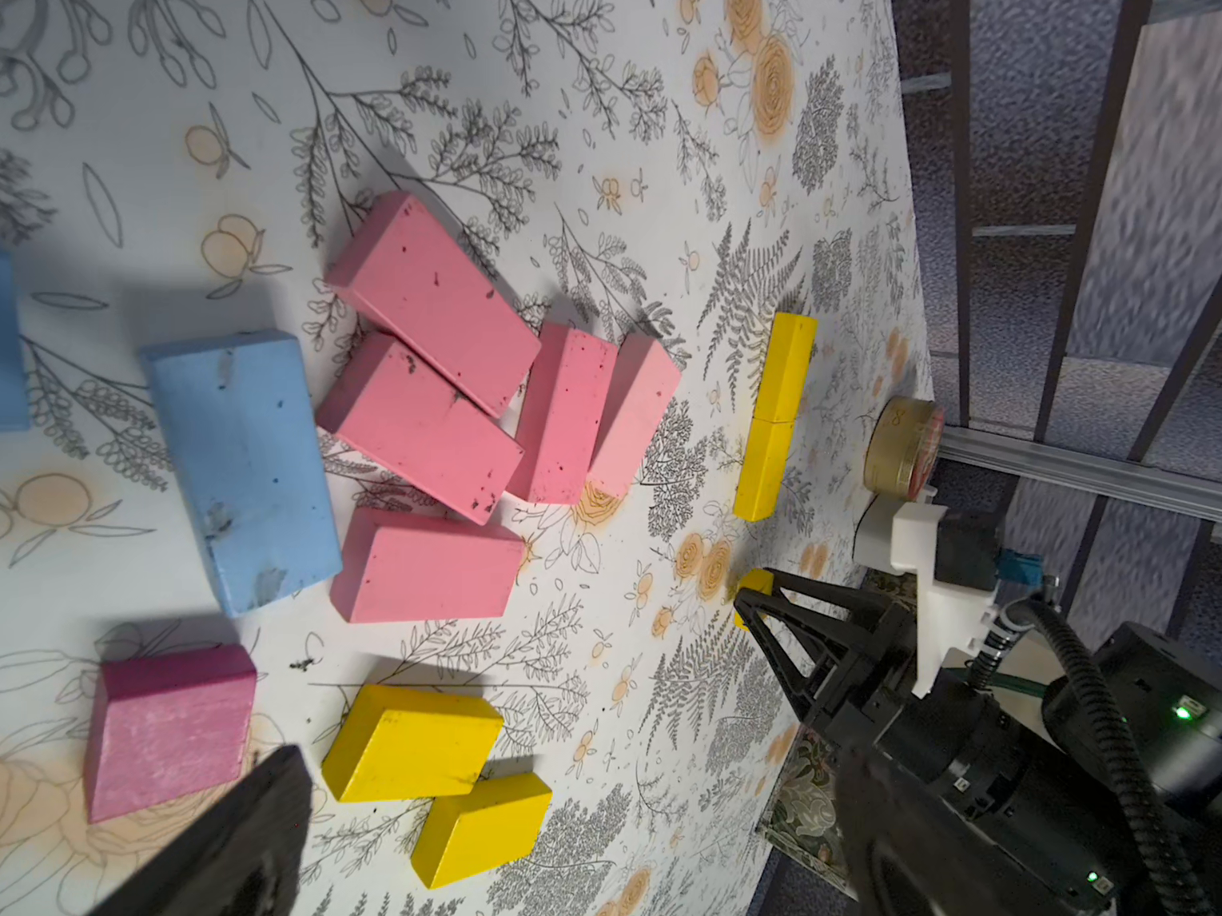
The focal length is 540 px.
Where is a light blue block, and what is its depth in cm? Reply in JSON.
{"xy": [230, 386], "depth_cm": 11.7}
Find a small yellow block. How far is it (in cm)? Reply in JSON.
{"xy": [790, 352], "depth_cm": 31.4}
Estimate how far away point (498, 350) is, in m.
0.17
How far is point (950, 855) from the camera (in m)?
0.07
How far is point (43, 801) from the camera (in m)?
0.12
